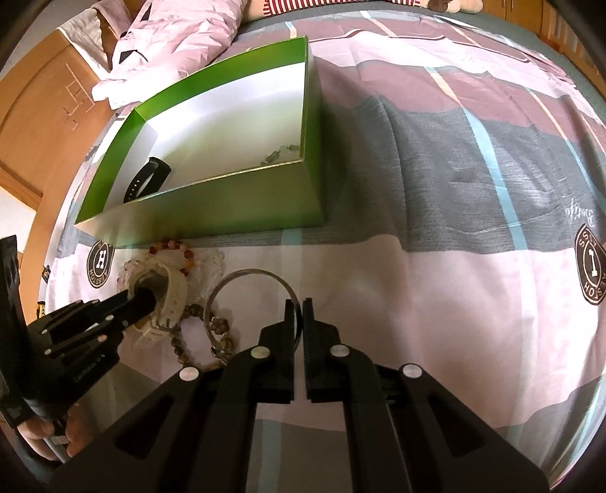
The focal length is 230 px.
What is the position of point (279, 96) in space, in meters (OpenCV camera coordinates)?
(-0.025, -0.187, 0.246)

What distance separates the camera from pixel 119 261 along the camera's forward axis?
0.737ft

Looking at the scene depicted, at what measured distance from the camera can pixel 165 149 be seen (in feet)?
0.902

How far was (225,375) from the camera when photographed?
0.215ft

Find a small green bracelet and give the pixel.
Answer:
(278, 154)

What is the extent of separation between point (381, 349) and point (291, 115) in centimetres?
23.6

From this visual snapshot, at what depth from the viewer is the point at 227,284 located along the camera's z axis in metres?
0.175

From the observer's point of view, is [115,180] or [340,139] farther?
[115,180]

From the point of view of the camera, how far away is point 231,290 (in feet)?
0.564

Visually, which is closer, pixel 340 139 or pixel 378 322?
pixel 378 322

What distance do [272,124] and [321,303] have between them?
19.2cm

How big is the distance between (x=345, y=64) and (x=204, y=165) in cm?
24.1

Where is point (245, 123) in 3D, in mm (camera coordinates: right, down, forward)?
(-63, -144, 241)

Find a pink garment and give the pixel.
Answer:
(182,42)

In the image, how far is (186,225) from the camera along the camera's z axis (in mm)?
172

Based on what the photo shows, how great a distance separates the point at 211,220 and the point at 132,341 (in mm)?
158

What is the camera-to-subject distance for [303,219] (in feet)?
0.535

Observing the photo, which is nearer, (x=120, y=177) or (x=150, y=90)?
(x=120, y=177)

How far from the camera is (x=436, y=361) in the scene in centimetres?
11.6

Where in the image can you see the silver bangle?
(246, 300)
